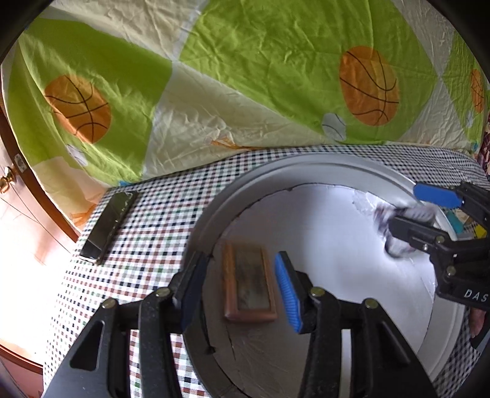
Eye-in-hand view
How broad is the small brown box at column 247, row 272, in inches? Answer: From the image, the width of the small brown box at column 247, row 272 is estimated at 1.8 in.
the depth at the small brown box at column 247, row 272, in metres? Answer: The depth of the small brown box at column 247, row 272 is 0.173 m.
